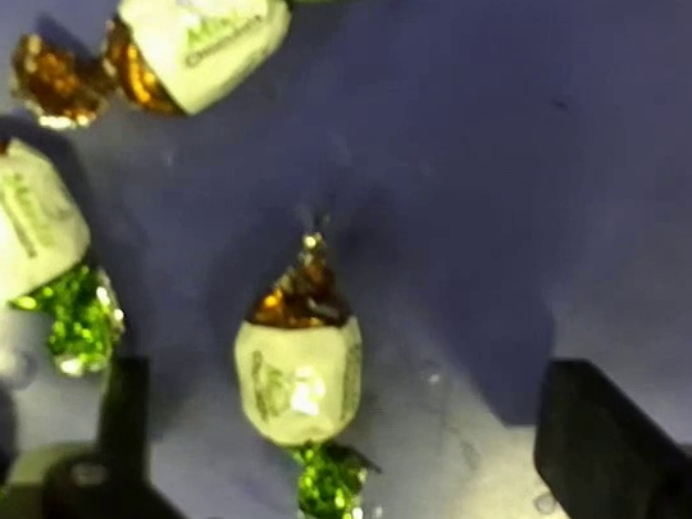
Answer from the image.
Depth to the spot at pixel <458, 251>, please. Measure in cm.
approximately 17.0 cm
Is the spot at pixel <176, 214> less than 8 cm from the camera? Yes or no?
no
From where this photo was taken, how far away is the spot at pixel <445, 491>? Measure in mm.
approximately 183 mm
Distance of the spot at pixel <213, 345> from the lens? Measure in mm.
approximately 165 mm
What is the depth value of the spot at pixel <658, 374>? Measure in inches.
approximately 7.2 in
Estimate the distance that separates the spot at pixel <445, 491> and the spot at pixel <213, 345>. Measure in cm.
approximately 5.4 cm
